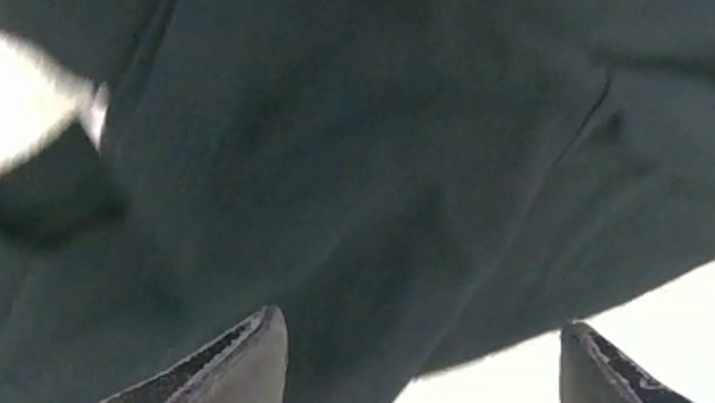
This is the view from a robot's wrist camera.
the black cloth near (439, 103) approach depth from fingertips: 11.4 centimeters.
